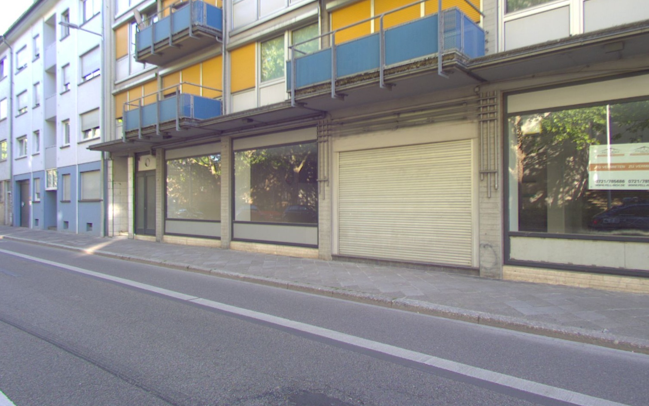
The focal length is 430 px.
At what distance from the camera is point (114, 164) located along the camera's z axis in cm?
1820

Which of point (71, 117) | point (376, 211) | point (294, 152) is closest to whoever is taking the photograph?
point (376, 211)

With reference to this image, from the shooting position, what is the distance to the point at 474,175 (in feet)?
27.2

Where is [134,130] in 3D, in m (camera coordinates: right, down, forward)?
(-6.27, -2.35, 13.93)

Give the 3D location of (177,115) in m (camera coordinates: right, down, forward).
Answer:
(-4.23, -2.44, 12.16)

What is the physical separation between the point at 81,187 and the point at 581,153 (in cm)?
2119

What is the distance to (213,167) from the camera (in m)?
17.3

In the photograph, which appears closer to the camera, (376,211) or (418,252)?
(418,252)

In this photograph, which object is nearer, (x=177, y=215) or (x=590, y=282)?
(x=590, y=282)

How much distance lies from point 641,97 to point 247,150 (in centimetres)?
925

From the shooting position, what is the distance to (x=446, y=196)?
869 cm

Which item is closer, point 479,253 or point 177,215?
point 479,253

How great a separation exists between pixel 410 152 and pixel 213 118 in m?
6.45

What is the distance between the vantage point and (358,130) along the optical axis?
9.77m

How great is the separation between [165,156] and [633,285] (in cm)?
1404

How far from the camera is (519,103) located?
7.77m

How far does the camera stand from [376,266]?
9595 millimetres

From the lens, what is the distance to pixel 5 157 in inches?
1185

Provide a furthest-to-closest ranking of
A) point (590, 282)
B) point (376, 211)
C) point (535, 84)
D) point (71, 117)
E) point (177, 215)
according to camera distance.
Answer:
point (71, 117), point (177, 215), point (376, 211), point (535, 84), point (590, 282)

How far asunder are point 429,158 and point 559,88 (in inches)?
102

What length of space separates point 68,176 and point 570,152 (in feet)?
72.8

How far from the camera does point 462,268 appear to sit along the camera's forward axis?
330 inches

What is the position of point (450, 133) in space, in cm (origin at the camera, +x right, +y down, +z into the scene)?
(251, -135, 859)
